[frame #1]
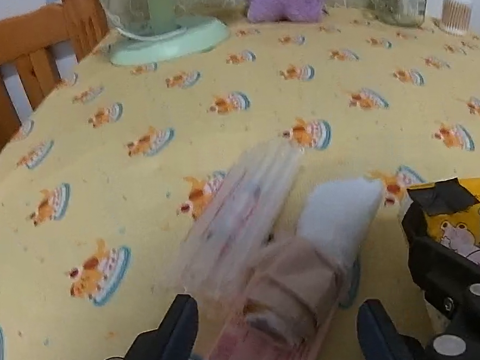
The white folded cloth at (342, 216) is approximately 3.2cm in width.
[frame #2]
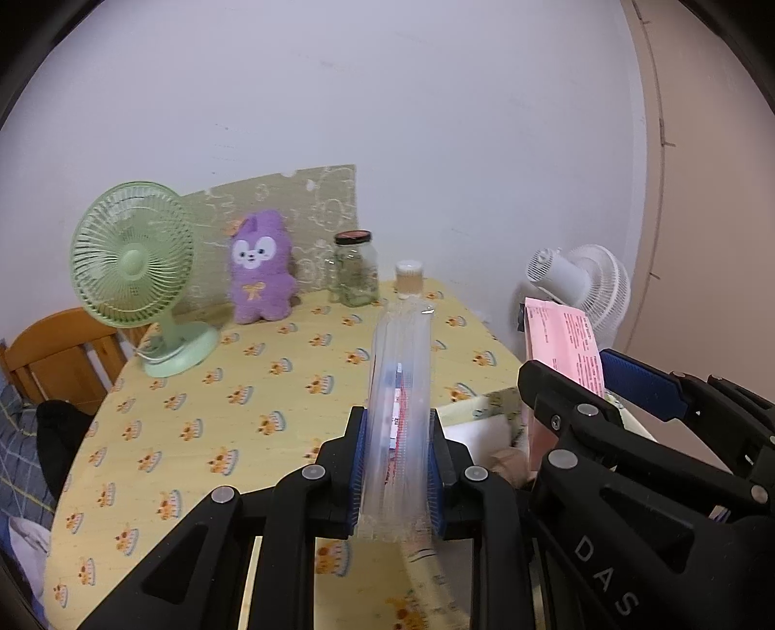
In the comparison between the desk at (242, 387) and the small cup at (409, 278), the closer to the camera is the desk.
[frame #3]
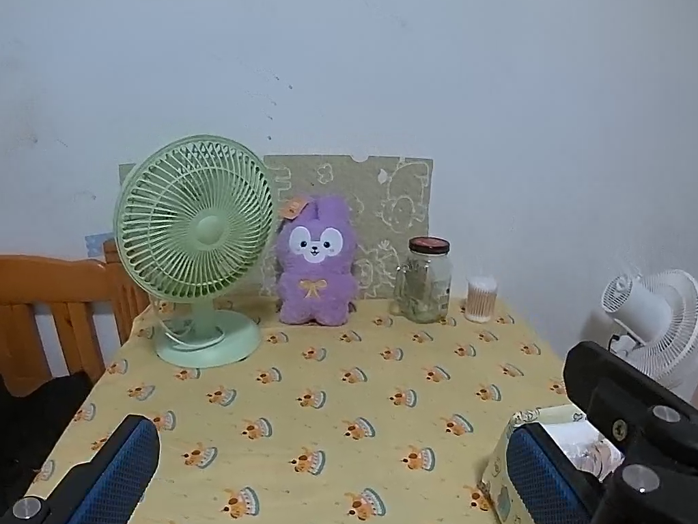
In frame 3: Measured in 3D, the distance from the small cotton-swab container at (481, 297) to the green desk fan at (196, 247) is 49.4cm.
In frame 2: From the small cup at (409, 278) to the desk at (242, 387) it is 36.7cm.
